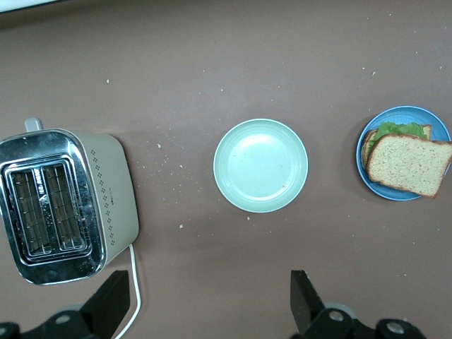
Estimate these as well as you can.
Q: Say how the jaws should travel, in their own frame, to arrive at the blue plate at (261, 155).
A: right by 82 millimeters / up by 61 millimeters / forward by 436 millimeters
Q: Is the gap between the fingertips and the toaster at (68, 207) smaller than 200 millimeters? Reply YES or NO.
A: NO
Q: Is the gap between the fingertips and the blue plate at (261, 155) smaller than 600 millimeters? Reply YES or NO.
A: YES
